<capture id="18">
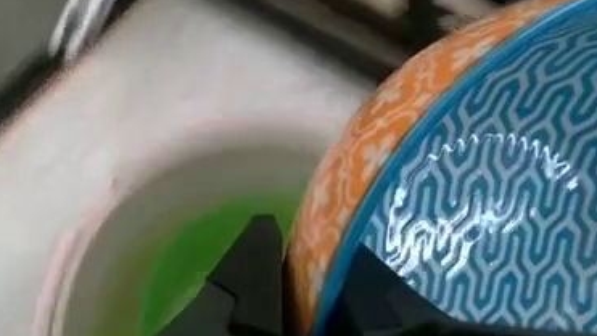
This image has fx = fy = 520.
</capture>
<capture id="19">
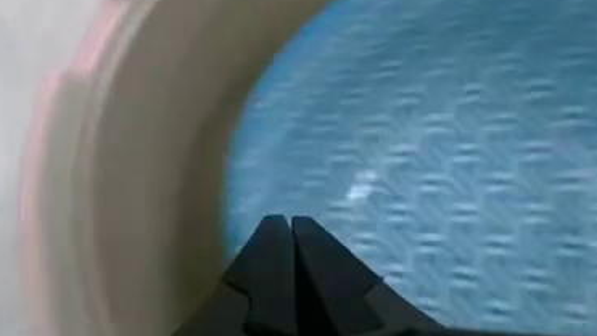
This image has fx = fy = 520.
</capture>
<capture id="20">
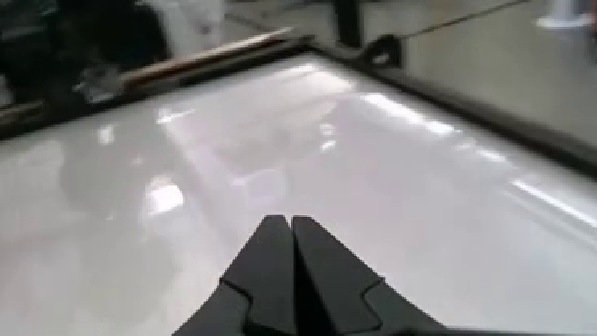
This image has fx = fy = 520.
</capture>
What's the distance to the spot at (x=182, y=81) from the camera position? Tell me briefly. I'd say 0.751 m.
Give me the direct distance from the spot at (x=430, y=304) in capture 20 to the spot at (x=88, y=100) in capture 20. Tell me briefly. It's about 0.558 m.
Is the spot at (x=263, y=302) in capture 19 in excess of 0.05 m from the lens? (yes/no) Yes.
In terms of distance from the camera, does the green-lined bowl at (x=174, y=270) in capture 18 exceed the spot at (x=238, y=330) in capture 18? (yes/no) Yes.
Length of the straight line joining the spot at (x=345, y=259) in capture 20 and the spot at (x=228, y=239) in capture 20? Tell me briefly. roughly 0.342 m
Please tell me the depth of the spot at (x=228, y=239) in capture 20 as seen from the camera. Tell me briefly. Roughly 0.417 m from the viewpoint.
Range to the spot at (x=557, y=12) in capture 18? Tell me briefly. Roughly 0.081 m.
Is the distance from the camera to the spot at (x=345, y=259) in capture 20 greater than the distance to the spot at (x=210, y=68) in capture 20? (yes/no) No.
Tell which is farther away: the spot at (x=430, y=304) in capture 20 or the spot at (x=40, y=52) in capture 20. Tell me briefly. Looks like the spot at (x=40, y=52) in capture 20.
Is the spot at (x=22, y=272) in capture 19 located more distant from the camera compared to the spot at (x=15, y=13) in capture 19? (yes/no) No.
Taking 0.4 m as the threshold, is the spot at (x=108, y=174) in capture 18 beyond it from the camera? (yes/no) No.
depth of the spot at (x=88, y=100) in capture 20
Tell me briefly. It's roughly 0.703 m from the lens.
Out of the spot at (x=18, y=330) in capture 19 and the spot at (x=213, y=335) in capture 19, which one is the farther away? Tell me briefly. The spot at (x=18, y=330) in capture 19 is the more distant one.
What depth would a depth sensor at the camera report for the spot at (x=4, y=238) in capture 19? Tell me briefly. The spot at (x=4, y=238) in capture 19 sits about 0.171 m away.
